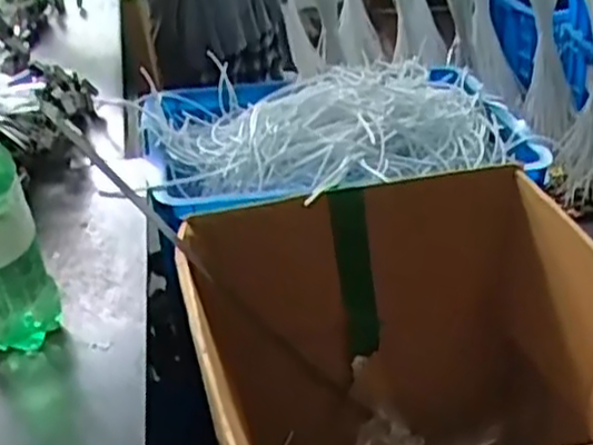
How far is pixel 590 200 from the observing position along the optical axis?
276.6 centimetres

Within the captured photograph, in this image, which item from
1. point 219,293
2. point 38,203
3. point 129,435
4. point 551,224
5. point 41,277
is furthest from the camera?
point 38,203

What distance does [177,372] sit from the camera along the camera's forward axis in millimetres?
1507

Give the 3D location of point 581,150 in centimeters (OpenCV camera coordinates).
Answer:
(93.1, -23.5, 270.0)

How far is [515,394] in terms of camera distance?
1.216 metres

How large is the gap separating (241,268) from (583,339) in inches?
18.90

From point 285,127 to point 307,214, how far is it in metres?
0.340

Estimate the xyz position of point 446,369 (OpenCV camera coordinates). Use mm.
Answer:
(229, 225, 1253)

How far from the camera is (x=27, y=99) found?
52.57 inches

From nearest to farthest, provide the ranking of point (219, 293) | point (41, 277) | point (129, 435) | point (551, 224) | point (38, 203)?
1. point (129, 435)
2. point (41, 277)
3. point (551, 224)
4. point (219, 293)
5. point (38, 203)

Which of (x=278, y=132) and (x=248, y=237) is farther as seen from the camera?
(x=278, y=132)

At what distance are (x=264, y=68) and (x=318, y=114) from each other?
4.081 feet

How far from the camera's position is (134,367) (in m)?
0.923

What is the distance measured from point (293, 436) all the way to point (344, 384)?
0.523ft

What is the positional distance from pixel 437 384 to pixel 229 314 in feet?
1.121

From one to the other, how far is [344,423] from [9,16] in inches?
54.85

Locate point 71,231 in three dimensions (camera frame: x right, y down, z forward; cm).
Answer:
(-33.4, 1.4, 121.0)

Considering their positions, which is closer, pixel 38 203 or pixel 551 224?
pixel 551 224

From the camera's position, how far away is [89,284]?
108.9 centimetres

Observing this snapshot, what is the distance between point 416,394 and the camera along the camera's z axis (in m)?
1.288

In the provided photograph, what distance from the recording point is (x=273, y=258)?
3.864 feet

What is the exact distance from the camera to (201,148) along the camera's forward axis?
1.527m

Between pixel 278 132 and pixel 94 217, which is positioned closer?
pixel 94 217
